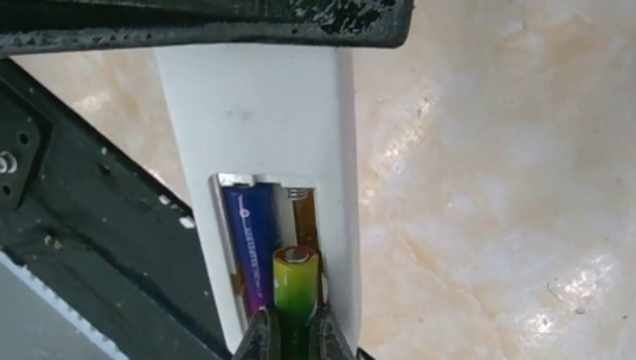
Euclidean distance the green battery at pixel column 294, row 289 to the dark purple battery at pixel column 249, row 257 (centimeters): 1.4
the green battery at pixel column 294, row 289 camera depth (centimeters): 13.3
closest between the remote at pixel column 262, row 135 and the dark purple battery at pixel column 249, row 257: remote
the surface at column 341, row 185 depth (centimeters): 12.4
